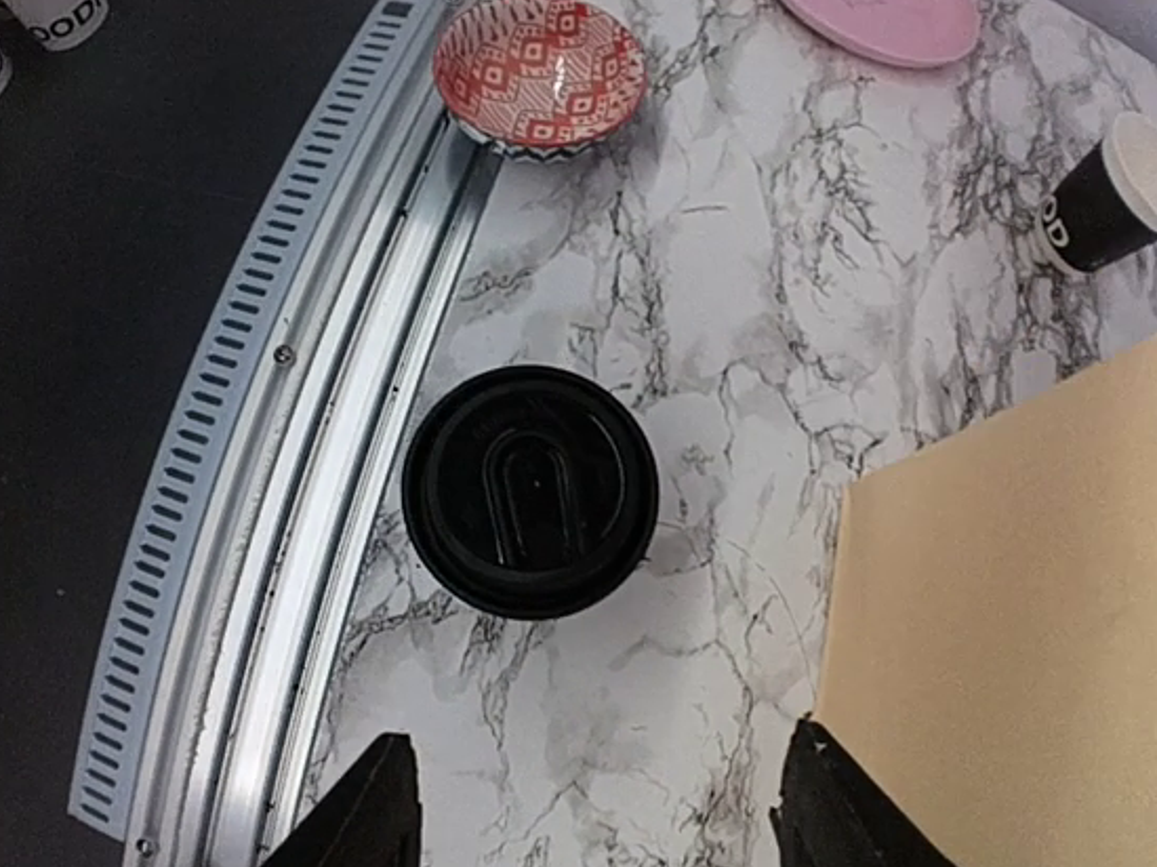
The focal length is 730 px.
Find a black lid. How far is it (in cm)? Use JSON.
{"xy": [529, 466], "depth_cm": 23.9}
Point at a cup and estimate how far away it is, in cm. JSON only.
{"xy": [1130, 192], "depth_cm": 35.0}
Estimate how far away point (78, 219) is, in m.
0.366
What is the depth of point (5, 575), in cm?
30.4
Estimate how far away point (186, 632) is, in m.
0.314
